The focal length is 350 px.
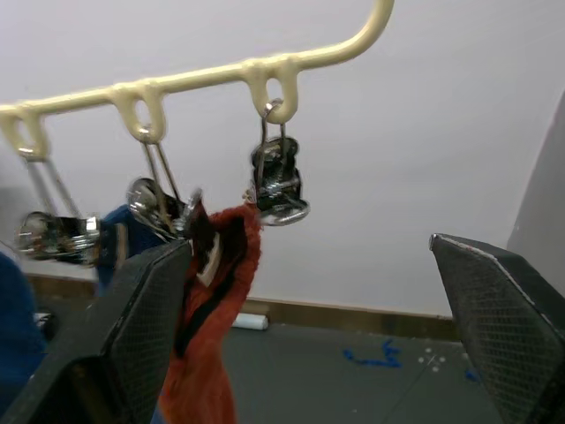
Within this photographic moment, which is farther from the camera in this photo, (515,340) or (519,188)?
(519,188)

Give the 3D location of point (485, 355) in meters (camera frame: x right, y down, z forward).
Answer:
(0.046, 0.033, 0.078)

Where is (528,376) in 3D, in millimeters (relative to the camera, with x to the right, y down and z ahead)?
(47, 32, 66)

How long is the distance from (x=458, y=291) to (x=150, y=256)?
0.080 meters

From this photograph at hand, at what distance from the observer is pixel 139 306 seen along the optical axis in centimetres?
6.9

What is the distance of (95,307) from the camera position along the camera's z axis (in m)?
0.068

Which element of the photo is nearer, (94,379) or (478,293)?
(94,379)

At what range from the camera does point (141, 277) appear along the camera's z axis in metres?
0.074

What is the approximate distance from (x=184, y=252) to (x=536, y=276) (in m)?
0.087

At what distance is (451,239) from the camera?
97 mm

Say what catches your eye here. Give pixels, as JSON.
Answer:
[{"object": "red sock", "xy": [212, 318]}]

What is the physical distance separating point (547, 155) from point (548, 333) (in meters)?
0.772

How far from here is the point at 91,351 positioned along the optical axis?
0.191ft

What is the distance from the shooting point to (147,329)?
0.073 metres

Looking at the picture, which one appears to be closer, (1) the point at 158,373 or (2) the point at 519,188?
(1) the point at 158,373

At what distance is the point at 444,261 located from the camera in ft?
0.328

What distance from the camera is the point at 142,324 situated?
0.231 feet
